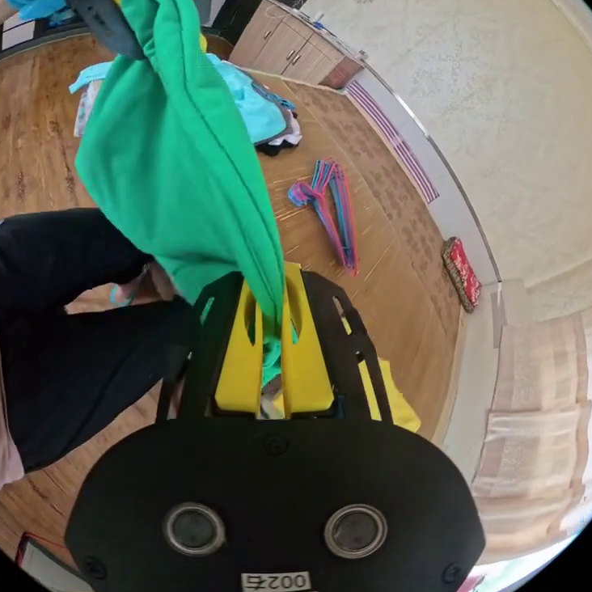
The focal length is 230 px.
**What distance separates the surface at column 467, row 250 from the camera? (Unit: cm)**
163.0 centimeters

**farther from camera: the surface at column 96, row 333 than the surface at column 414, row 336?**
no

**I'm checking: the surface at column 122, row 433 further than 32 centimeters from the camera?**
yes

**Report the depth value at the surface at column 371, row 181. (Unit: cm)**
107.9 centimeters

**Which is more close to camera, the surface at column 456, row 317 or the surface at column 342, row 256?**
the surface at column 342, row 256

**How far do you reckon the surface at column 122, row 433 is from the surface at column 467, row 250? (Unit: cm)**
251.8 centimeters

